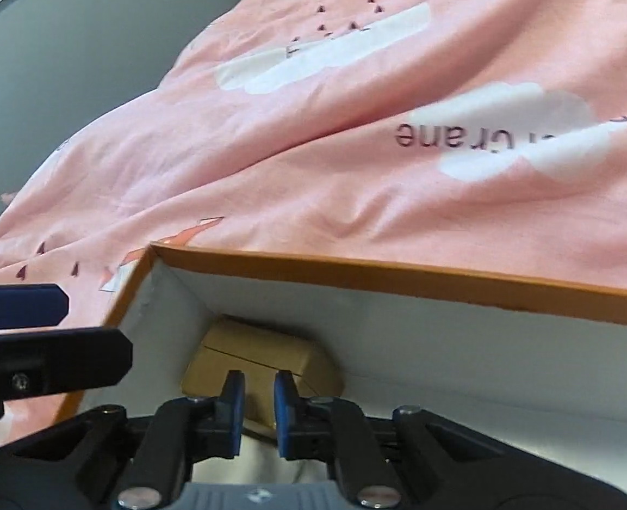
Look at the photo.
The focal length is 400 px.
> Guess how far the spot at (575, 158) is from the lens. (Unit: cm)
The distance between the lens and the spot at (575, 158) is 20.1 cm.
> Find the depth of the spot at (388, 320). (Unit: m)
Along the camera's viewing axis, the spot at (388, 320) is 0.145 m out.
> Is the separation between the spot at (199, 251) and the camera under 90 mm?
No
